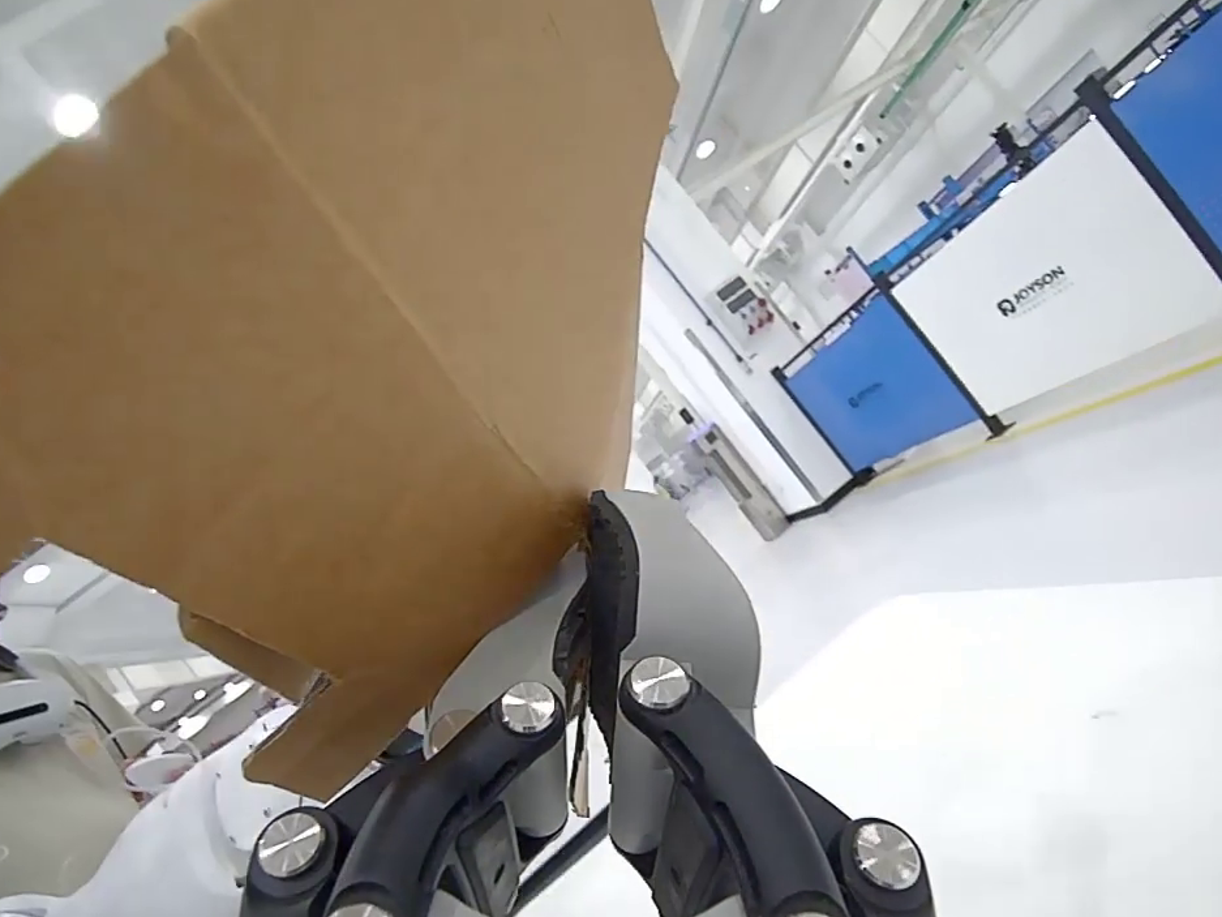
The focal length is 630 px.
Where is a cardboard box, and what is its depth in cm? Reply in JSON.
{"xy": [298, 347], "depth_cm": 7.5}
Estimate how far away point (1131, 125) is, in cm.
204.9
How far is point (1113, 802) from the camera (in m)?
0.295
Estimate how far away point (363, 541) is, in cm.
9.3
